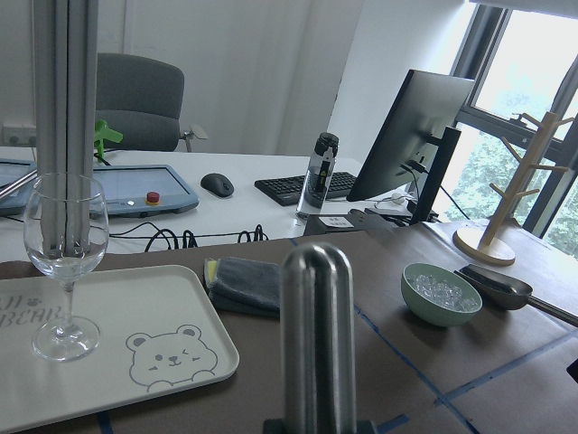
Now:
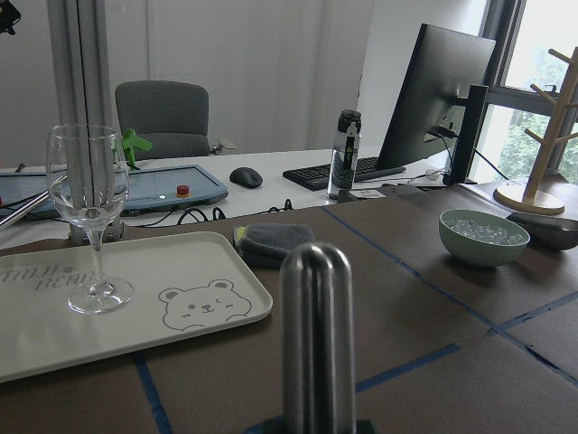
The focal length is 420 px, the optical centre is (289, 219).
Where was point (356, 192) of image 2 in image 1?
[325, 218]
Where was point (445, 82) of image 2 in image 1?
[423, 121]
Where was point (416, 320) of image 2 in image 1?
[372, 385]
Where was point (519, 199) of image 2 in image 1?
[476, 245]
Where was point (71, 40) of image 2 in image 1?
[59, 70]
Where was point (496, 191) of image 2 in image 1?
[455, 233]
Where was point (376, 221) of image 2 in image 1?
hidden
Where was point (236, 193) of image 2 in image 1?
[206, 202]
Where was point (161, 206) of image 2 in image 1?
[128, 213]
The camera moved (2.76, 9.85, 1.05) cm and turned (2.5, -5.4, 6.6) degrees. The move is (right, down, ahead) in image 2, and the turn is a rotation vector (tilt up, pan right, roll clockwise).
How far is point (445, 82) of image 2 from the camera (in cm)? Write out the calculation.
Match in image 1: (423, 121)
Lens distortion: small
With the camera's turn undone = (423, 121) rotated by (-2.5, 5.4, -6.6) degrees = (455, 120)
Parallax in y = 120 - 82 = 38 px
Pixels from centre = 120 - 219 = -99 px
Depth = (focal length * move down - pixels from centre * move ahead) / parallax = (420 * 9.85 - (-99) * 1.05) / 38 = (4137 - (-103.95)) / 38 = 4240.95 / 38 = 111.6 cm
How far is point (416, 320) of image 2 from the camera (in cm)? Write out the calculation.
Match in image 1: (372, 385)
Lens distortion: small
With the camera's turn undone = (372, 385) rotated by (-2.5, 5.4, -6.6) degrees = (437, 398)
Parallax in y = 398 - 320 = 78 px
Pixels from centre = 398 - 219 = 179 px
Depth = (focal length * move down - pixels from centre * move ahead) / parallax = (420 * 9.85 - 179 * 1.05) / 78 = (4137 - 187.95) / 78 = 3949.05 / 78 = 50.6 cm
